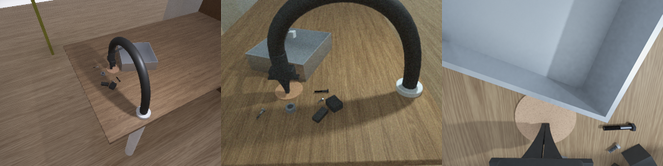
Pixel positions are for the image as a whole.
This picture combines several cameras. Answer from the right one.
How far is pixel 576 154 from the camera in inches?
7.96

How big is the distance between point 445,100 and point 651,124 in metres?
0.36

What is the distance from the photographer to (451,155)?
0.20 metres

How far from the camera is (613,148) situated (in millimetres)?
192

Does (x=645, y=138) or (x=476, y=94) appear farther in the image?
(x=645, y=138)

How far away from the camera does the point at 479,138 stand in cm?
19.2

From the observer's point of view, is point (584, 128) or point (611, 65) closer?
point (611, 65)

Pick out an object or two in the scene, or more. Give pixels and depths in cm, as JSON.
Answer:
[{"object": "bolt", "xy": [620, 127], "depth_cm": 17.7}, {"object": "block", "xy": [638, 156], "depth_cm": 18.0}, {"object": "coaster", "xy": [543, 113], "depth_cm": 17.6}]

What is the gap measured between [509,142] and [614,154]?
0.20 meters

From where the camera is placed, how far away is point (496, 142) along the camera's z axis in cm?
19.5

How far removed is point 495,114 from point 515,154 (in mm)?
91

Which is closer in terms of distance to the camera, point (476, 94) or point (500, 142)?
point (476, 94)

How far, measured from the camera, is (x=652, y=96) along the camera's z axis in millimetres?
173

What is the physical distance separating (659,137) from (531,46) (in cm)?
27.7

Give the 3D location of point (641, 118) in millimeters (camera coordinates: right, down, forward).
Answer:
(155, 63, 183)

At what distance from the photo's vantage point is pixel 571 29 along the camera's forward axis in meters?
0.14

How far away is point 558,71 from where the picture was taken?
6.28 inches

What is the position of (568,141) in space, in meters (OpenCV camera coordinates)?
(0.030, 0.110, 0.195)
